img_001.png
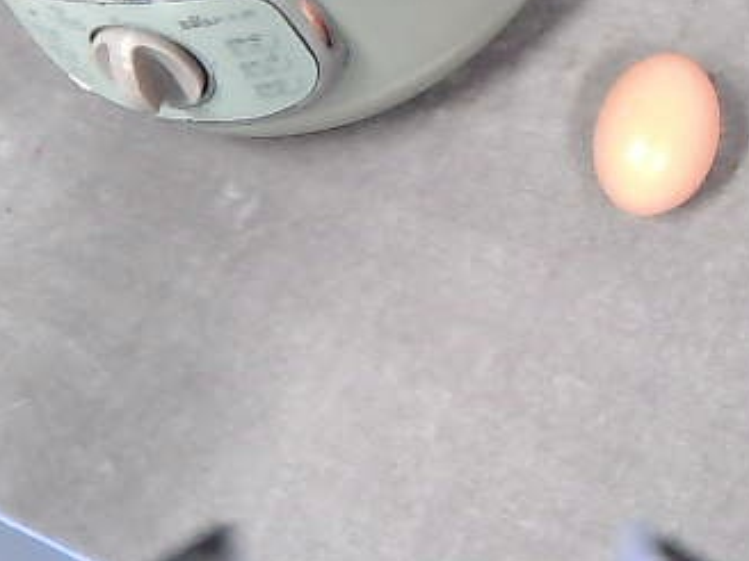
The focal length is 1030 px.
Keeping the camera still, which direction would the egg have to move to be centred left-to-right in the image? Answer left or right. left
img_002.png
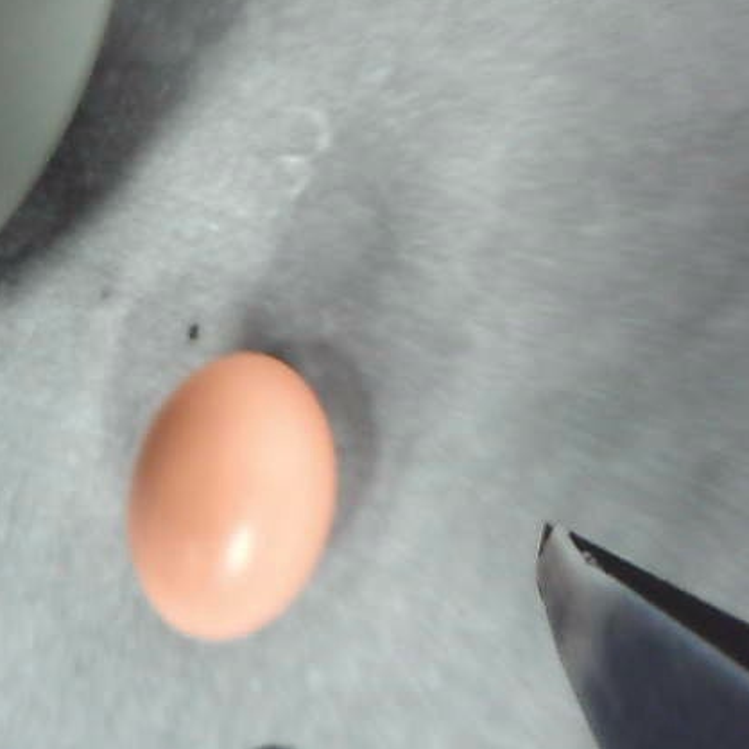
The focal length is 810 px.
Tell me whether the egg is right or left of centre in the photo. left
